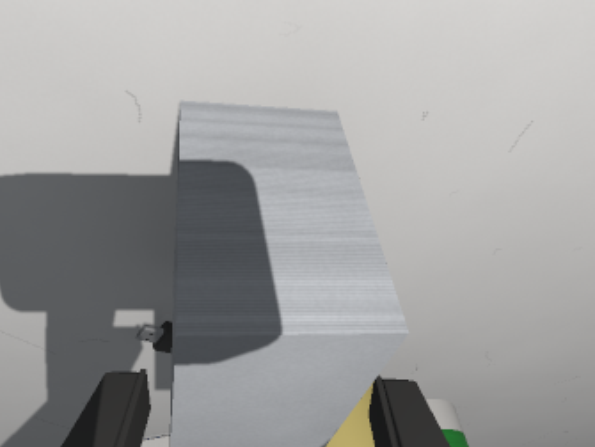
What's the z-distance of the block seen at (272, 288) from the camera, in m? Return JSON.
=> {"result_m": 0.079}
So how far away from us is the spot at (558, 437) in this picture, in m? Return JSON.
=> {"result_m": 0.349}
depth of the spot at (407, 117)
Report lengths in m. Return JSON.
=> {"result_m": 0.119}
